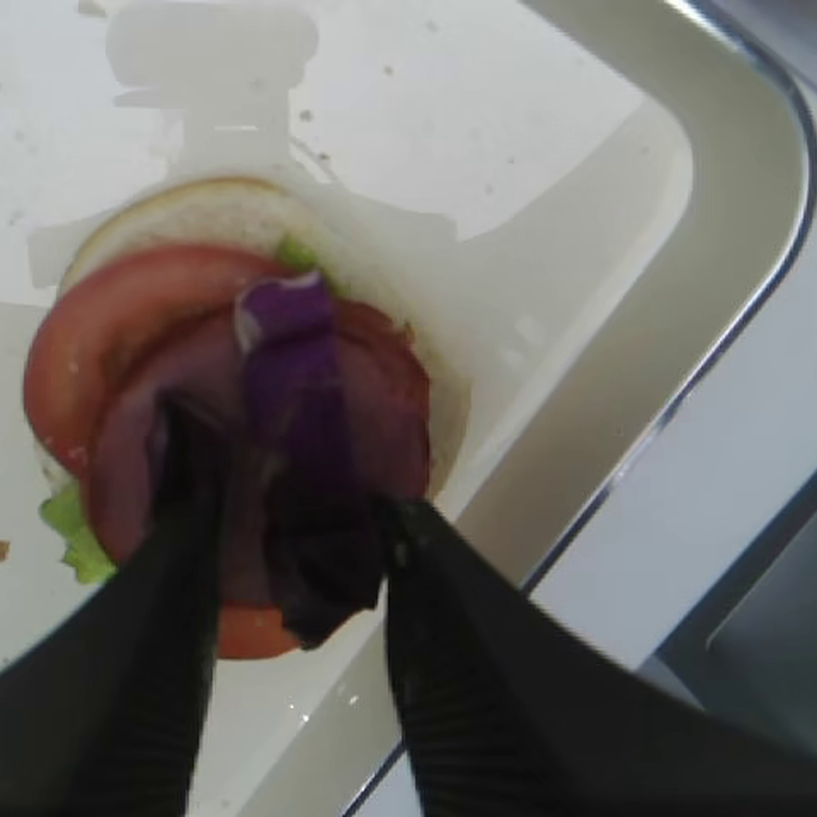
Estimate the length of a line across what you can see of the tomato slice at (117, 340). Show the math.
Actual size ≈ 4.7 cm
Endpoints: (32, 424), (216, 246)
Size in pixels = √((216 - 32)² + (424 - 246)²) = 256 px
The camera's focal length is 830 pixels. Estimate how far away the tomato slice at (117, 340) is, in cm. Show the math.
Depth = focal length × actual size / size in pixels = 830 × 4.7 / 256 = 15.2 cm
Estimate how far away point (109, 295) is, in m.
0.15
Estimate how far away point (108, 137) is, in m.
0.16
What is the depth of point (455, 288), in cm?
17.9
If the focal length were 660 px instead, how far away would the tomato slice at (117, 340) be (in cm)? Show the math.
Depth = focal length × actual size / size in pixels = 660 × 4.7 / 256 = 12.1 cm
